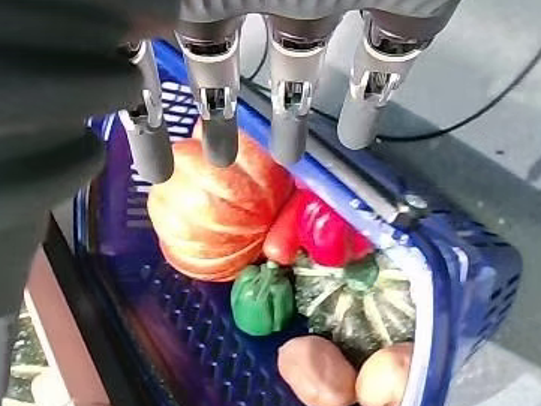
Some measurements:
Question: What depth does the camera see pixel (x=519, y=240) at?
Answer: Along the camera's viewing axis, pixel (x=519, y=240) is 56.4 cm out.

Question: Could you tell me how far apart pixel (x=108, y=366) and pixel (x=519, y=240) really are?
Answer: The distance separating pixel (x=108, y=366) and pixel (x=519, y=240) is roughly 47.5 cm.

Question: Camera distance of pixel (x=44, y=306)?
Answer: Looking through the camera, pixel (x=44, y=306) is about 46.7 cm away.

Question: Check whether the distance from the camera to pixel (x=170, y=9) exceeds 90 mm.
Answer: No.

